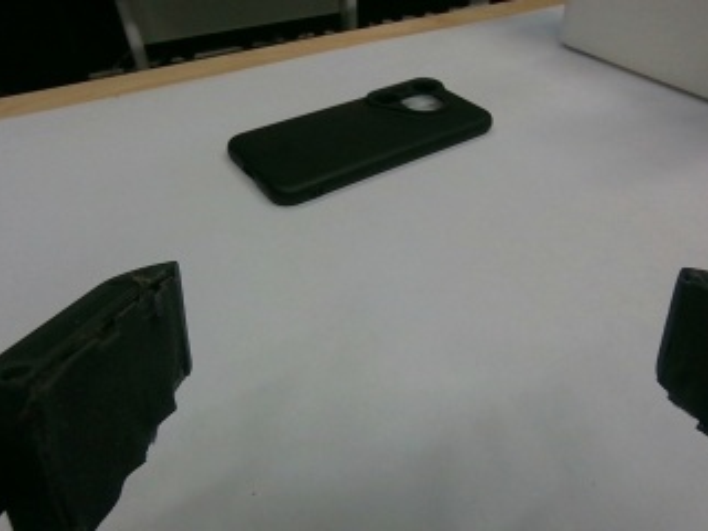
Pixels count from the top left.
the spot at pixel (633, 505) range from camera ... 5.7 inches
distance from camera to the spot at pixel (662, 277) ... 8.6 inches
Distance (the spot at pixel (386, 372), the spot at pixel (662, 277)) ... 5.6 inches
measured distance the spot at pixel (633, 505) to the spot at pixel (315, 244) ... 6.5 inches
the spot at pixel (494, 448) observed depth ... 6.3 inches
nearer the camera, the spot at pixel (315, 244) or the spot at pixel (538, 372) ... the spot at pixel (538, 372)
